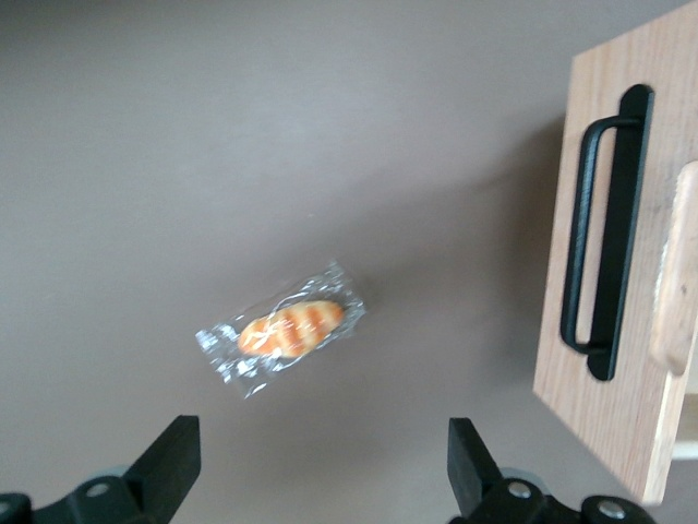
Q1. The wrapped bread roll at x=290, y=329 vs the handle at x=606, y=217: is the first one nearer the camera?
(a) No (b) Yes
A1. a

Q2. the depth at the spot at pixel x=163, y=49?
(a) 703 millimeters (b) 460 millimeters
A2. b

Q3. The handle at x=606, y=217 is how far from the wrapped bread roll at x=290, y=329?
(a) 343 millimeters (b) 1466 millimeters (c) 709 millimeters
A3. a

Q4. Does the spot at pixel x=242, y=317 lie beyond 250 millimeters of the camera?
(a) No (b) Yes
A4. b

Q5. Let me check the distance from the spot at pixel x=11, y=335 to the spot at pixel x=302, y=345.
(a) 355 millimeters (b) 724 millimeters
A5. a

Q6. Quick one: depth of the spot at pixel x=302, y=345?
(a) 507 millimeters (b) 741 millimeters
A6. a

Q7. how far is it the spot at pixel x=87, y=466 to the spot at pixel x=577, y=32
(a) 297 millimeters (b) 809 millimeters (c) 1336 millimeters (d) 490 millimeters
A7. b

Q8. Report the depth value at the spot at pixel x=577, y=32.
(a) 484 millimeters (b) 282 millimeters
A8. a

